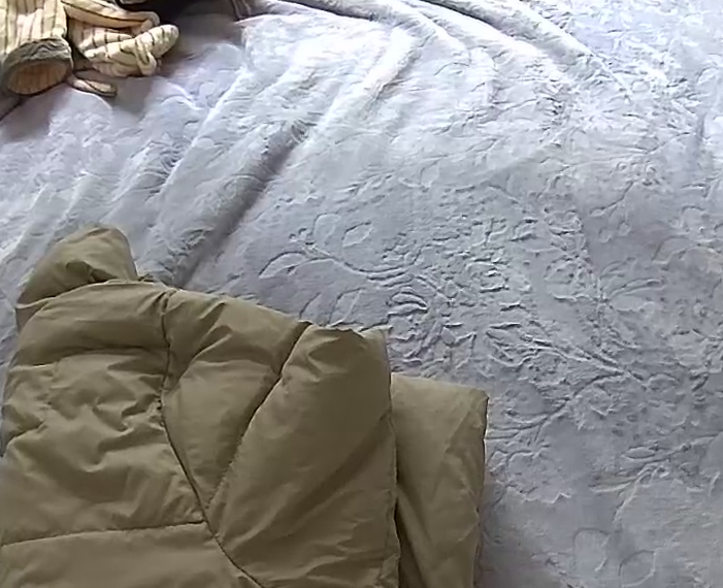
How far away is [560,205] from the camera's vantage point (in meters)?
0.547

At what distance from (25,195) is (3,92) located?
273mm

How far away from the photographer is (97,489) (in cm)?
30.5

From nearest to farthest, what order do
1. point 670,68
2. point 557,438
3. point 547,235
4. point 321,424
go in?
point 321,424 → point 557,438 → point 547,235 → point 670,68

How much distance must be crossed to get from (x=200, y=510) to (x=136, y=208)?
1.322 ft

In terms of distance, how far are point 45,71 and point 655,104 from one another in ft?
2.623

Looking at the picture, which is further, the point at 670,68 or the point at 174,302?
the point at 670,68

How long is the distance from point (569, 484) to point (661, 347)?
139 millimetres

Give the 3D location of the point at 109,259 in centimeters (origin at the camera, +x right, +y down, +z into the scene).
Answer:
(-17.2, -2.9, 41.7)

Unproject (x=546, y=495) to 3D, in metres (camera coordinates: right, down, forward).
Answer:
(0.120, 0.126, 0.383)

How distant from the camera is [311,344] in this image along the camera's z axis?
325 mm

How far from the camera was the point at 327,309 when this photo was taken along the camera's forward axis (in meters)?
0.502

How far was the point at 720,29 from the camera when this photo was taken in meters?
0.733

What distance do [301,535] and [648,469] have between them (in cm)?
24.3

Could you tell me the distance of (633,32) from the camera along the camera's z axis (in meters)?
0.749

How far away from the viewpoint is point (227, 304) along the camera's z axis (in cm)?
36.6

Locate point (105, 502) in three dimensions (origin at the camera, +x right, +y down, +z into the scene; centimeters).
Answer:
(-13.5, 10.5, 30.2)

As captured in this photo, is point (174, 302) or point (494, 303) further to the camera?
point (494, 303)

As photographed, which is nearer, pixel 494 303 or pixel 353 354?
pixel 353 354

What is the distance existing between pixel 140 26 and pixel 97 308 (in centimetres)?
61.5

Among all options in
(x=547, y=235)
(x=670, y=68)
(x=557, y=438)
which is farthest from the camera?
(x=670, y=68)

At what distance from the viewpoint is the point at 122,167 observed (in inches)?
26.40

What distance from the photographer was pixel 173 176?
639mm
